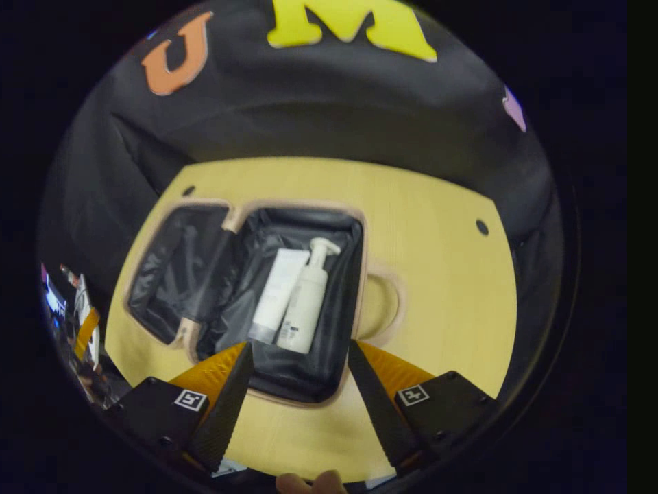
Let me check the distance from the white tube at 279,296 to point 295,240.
about 124 millimetres
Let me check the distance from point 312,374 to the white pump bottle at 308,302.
about 129 millimetres
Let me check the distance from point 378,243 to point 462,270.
about 199 millimetres
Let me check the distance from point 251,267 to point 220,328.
about 134 millimetres
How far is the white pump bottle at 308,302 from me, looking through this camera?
about 334 millimetres
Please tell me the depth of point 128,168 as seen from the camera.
about 453 millimetres
